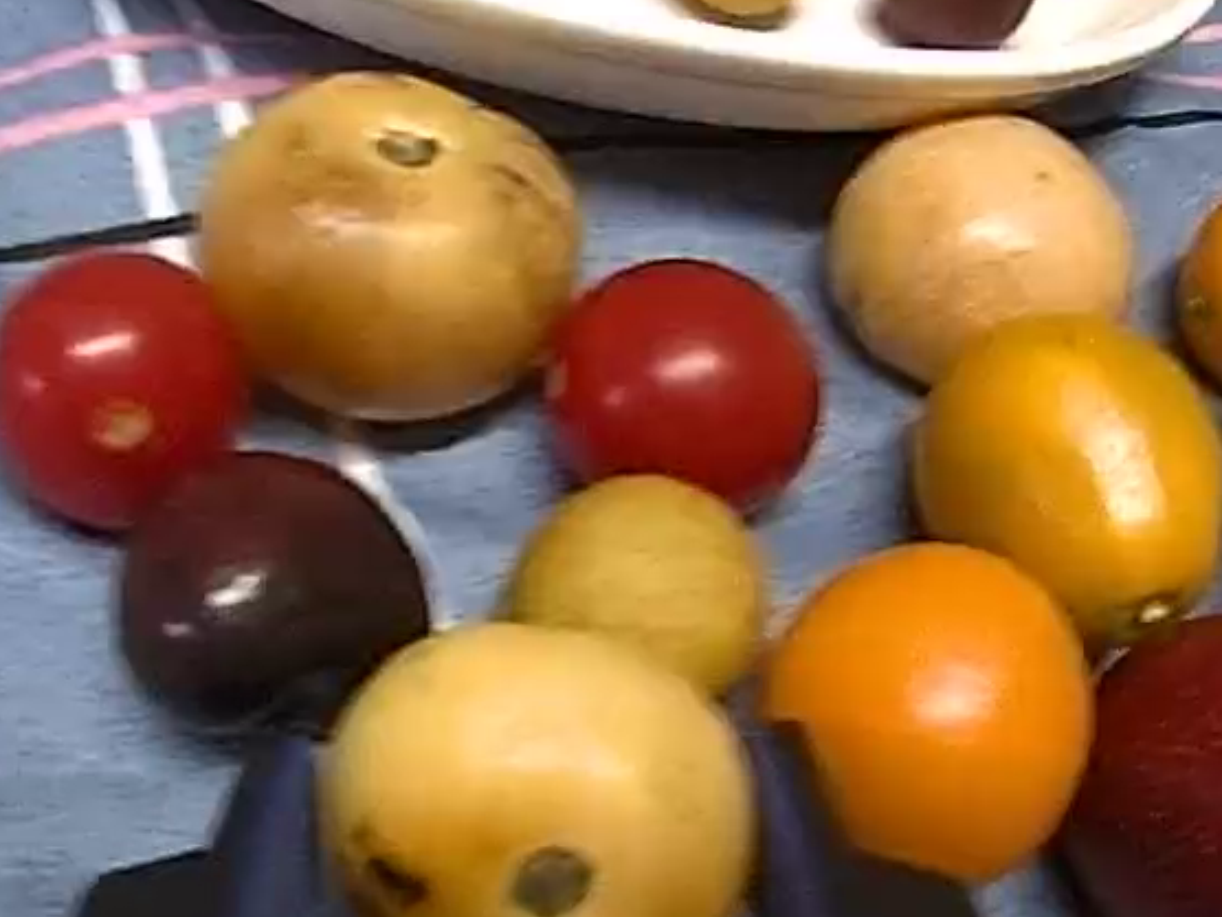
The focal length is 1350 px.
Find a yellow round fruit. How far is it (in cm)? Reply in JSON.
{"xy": [539, 808], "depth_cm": 10.2}
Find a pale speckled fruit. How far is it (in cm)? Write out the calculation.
Pixel: (649, 559)
Edge pixels: (539, 528), (765, 613)
Apparent size = sqrt((765 - 539)^2 + (613 - 528)^2) = 241 px
True size ≈ 2.5 cm
Depth = focal length * true size / apparent size = 1350 * 2.5 / 241 = 14.0 cm
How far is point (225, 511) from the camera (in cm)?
12.6
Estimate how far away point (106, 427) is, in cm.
13.4
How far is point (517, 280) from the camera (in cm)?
15.1
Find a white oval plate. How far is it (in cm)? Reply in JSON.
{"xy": [563, 5], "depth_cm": 16.4}
